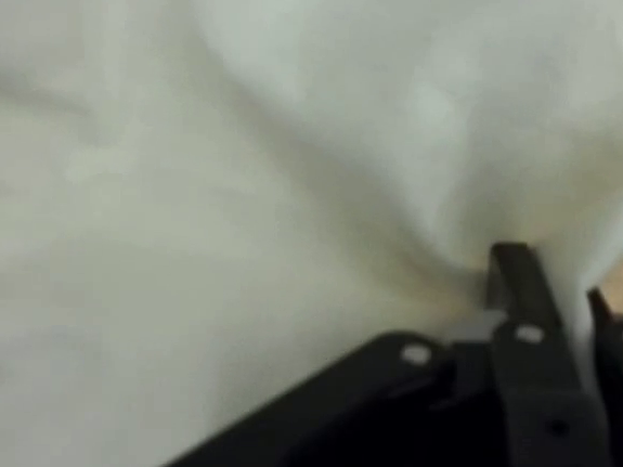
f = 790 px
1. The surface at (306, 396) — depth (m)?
0.109 metres
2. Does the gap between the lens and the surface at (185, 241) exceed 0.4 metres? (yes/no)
No
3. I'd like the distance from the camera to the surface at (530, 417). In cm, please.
9.6 centimetres
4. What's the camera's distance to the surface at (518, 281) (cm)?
14.6 centimetres
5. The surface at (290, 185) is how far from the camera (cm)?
20.0 centimetres
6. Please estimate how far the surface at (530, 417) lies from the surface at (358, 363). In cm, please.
2.9 centimetres
